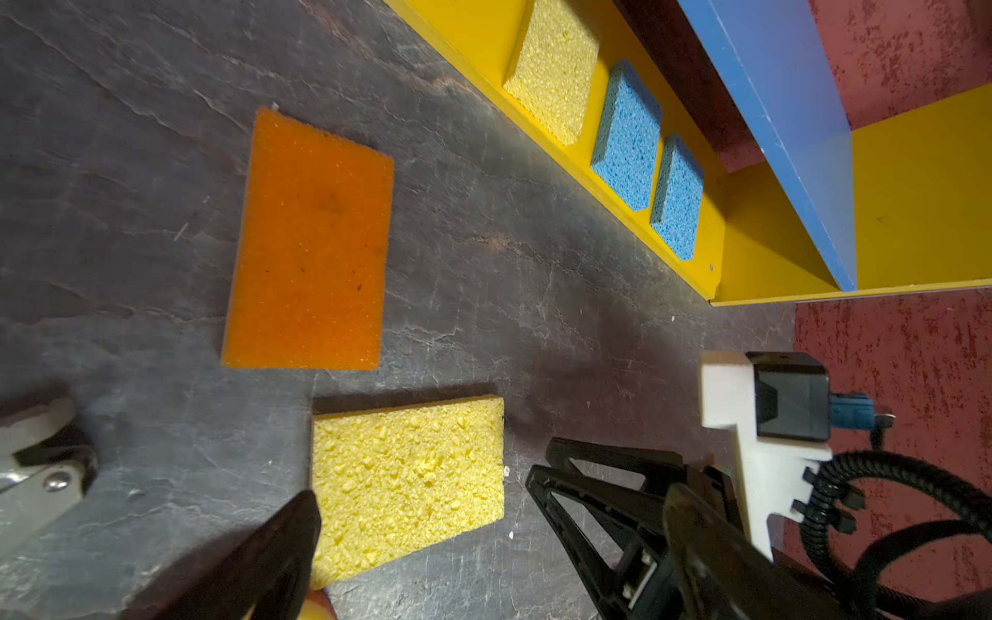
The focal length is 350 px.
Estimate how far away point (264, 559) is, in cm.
7.3
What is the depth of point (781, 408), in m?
0.146
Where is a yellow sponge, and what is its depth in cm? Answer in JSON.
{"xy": [408, 468], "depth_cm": 20.3}
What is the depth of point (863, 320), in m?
0.688
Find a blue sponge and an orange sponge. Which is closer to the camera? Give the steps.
Blue sponge: at (625, 153), depth ≈ 33.7 cm
Orange sponge: at (305, 313), depth ≈ 17.1 cm
Comparison: 17.1 < 33.7
Answer: orange sponge
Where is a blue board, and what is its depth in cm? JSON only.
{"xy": [759, 37], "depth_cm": 22.9}
